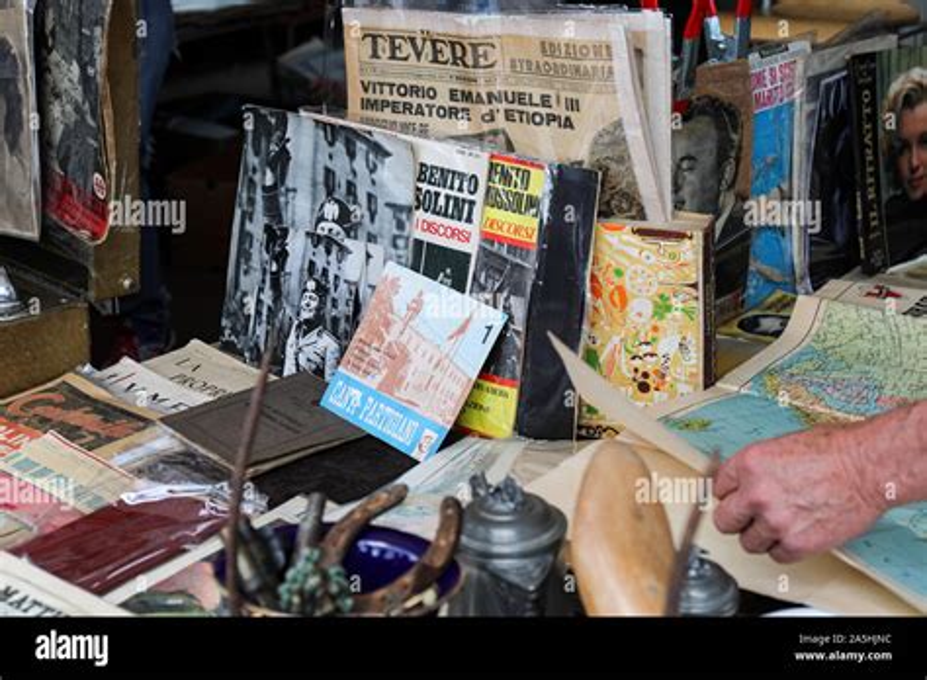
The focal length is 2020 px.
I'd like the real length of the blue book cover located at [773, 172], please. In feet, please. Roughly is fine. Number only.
1
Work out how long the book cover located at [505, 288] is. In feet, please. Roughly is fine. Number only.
1
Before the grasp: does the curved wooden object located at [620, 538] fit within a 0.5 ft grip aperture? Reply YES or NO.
YES
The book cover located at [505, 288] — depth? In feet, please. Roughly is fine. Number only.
8
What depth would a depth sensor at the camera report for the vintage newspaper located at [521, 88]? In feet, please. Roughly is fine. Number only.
8
